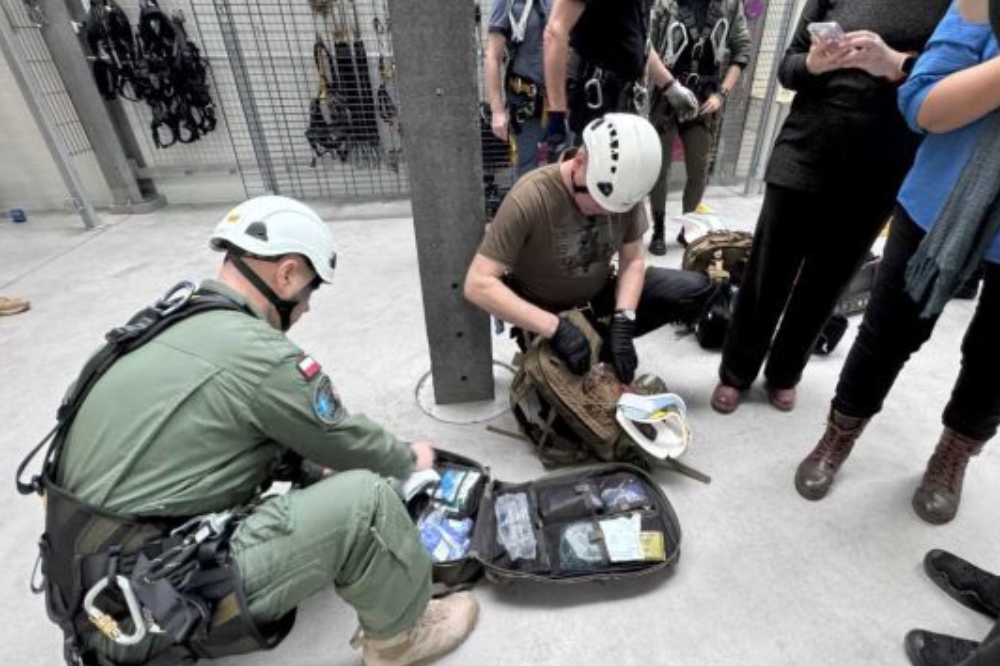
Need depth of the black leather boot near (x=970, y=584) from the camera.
138.7 cm.
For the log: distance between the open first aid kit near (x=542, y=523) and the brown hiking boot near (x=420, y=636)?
37.0 cm.
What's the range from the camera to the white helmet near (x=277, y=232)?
117.5 cm.
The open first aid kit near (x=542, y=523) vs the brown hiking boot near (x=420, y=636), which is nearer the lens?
The brown hiking boot.
